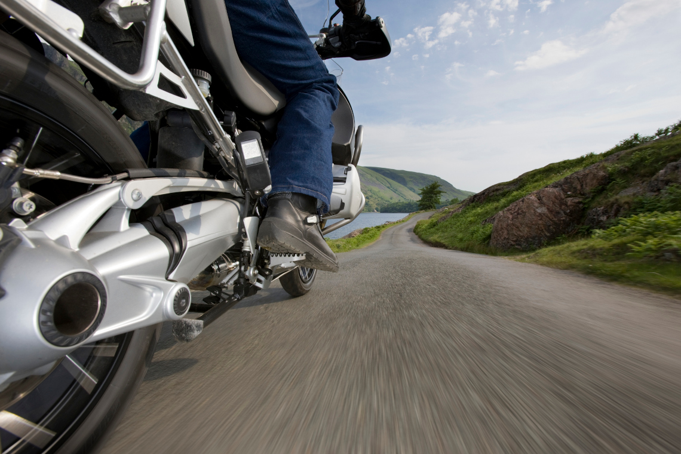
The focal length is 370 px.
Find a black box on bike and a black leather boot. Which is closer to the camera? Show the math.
Black box on bike: at (253, 162), depth ≈ 74.3 cm
Black leather boot: at (296, 230), depth ≈ 82.4 cm
Compare the depths: 74.3 < 82.4
Closer: black box on bike
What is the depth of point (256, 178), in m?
0.76
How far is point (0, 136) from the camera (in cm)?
51.1
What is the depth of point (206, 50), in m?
0.70
